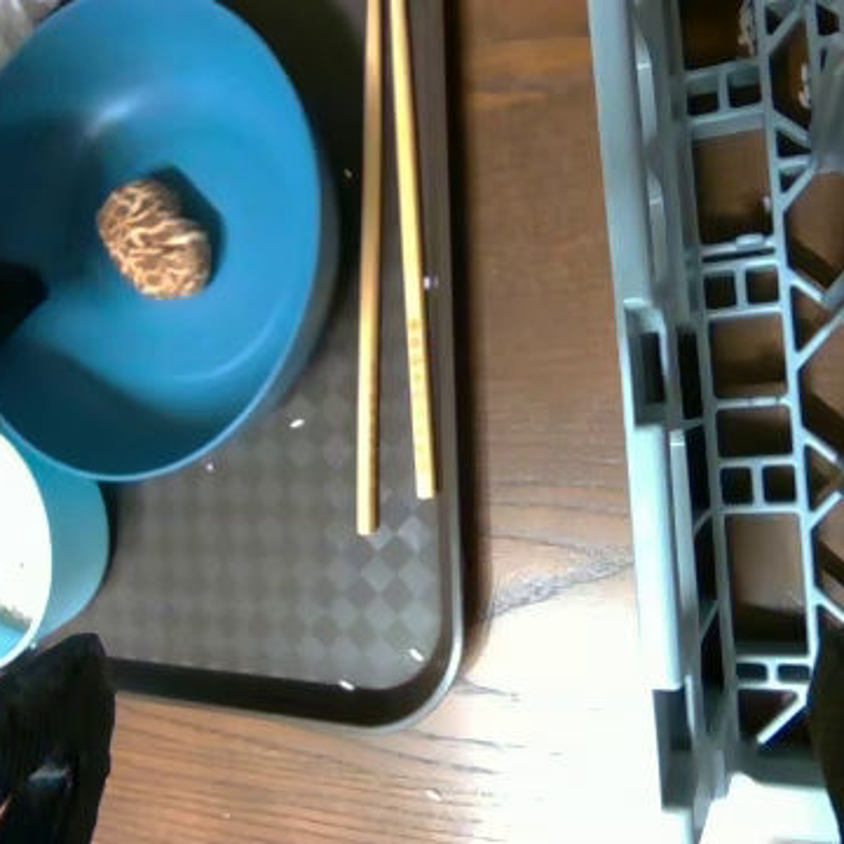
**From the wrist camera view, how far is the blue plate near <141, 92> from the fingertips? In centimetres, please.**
The fingertips are 34.3 centimetres from the blue plate near <141, 92>.

